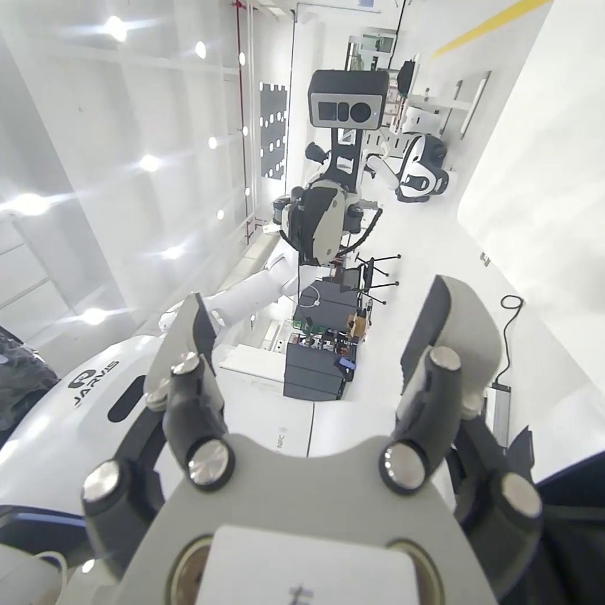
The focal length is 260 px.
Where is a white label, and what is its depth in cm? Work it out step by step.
Location: (252, 566)
Endpoints: (207, 565), (413, 565)
Size in pixels = 413 − 207 = 206 px
Real size ≈ 3.8 cm
Distance = focal length × real size / size in pixels = 260 × 3.8 / 206 = 4.8 cm
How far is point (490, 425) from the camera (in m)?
1.19
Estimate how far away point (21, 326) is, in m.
3.75
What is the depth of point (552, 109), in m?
0.38
